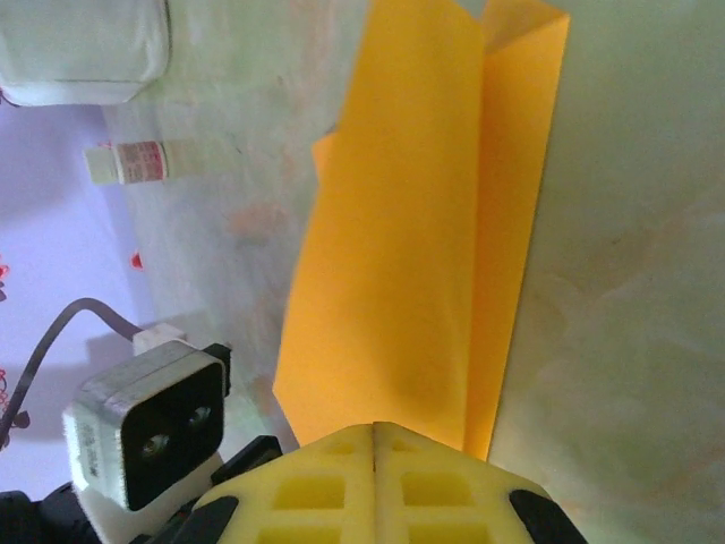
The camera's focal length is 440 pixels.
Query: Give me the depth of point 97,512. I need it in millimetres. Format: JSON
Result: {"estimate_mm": 162}
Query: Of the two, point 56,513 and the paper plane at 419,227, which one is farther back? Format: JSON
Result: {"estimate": "point 56,513"}
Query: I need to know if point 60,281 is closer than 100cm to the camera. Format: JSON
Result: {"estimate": true}
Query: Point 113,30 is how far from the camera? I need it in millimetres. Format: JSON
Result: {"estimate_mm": 229}
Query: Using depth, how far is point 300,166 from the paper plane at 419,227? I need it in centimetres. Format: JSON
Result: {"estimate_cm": 6.9}
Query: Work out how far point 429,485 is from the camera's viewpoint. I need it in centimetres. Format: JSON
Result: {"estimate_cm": 7.2}
